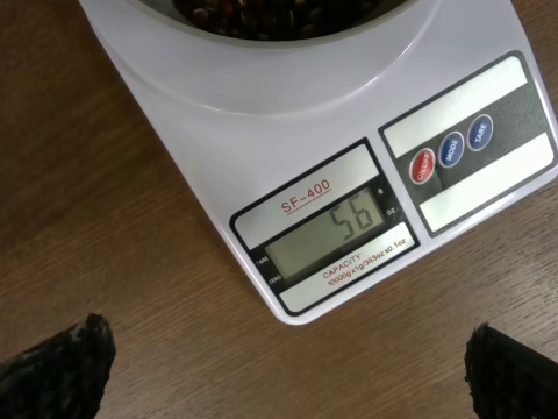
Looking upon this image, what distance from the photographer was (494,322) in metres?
0.190

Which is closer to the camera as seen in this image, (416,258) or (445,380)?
(416,258)

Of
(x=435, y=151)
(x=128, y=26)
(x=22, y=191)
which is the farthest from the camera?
(x=22, y=191)

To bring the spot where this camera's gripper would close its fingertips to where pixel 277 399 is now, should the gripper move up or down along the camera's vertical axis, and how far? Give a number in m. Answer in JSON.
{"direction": "down", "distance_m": 0.065}

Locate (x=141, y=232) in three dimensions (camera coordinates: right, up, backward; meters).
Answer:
(-0.066, -0.011, -0.184)

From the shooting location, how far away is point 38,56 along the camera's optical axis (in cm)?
17.5

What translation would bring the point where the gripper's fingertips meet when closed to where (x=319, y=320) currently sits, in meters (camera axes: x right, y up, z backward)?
(0.017, -0.022, -0.095)

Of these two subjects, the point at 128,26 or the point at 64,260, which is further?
the point at 64,260

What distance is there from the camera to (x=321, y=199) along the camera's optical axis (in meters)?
0.161

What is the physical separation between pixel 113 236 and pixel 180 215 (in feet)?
0.112

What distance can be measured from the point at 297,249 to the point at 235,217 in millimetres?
30

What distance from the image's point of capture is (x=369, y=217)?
16.5cm

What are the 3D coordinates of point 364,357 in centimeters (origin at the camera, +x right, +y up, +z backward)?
(4.4, -7.6, -19.2)

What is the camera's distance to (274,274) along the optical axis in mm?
167

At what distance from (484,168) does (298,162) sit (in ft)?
0.273

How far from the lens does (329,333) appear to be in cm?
19.1

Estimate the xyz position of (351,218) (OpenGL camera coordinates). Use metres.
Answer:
(0.032, -0.004, -0.164)

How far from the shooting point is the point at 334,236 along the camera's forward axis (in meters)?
0.165

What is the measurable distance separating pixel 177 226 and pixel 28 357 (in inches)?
4.43

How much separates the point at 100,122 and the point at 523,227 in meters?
0.212

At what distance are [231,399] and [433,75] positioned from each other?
0.597 feet

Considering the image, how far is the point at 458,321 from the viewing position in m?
0.190

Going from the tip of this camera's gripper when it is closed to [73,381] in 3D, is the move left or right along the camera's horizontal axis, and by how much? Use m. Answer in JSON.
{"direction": "left", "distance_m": 0.047}

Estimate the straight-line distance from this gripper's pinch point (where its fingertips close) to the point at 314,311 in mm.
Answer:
79

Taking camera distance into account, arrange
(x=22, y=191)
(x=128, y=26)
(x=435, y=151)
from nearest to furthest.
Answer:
(x=128, y=26), (x=435, y=151), (x=22, y=191)

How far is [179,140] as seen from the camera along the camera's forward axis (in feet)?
0.506
